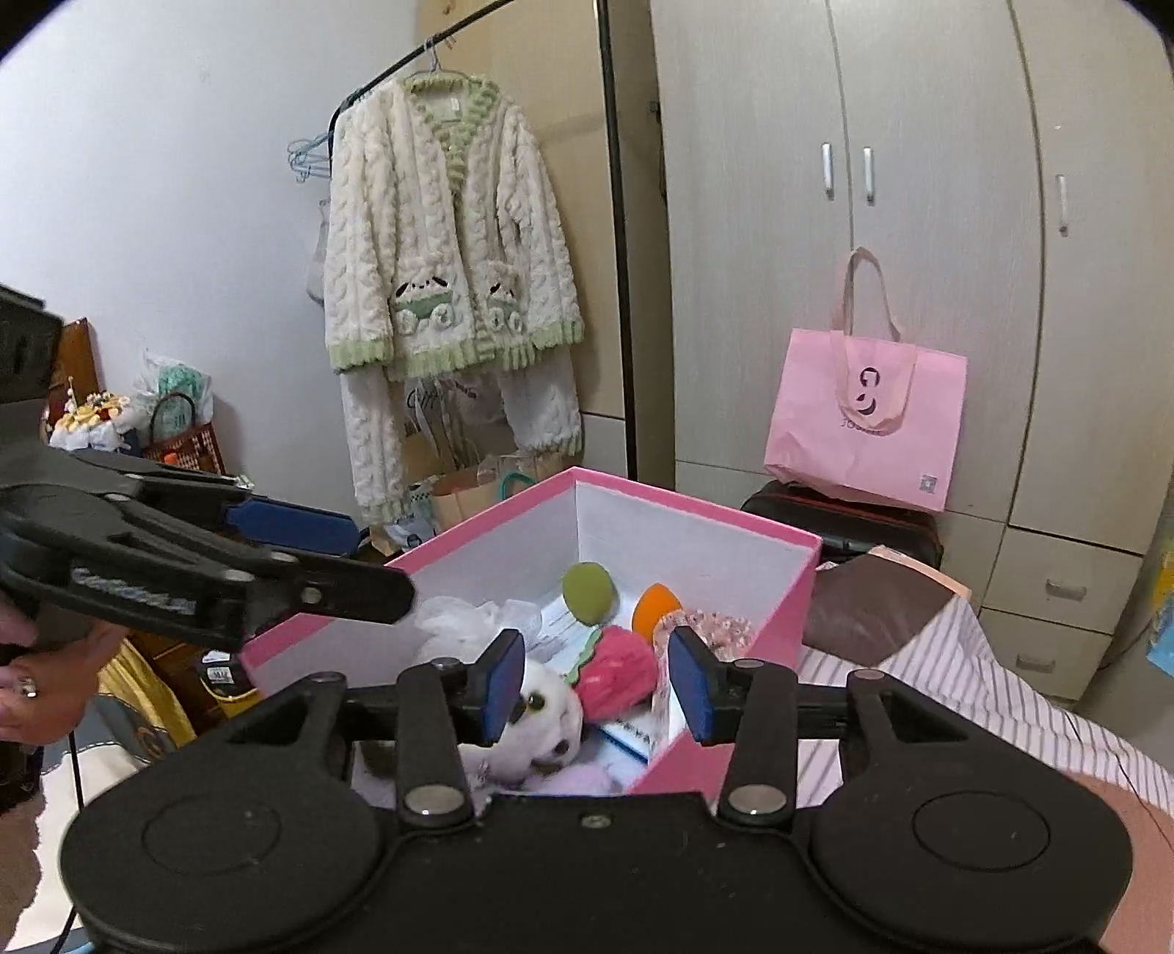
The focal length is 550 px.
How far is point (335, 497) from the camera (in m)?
1.585
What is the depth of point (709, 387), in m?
1.053
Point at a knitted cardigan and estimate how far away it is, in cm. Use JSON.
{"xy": [448, 243], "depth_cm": 95.1}
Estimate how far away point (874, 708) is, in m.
0.073
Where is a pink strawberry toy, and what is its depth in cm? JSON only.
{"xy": [621, 672], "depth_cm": 30.9}
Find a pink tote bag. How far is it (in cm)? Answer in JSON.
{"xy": [866, 434], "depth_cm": 79.7}
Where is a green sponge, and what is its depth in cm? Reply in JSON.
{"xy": [588, 584], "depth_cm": 42.6}
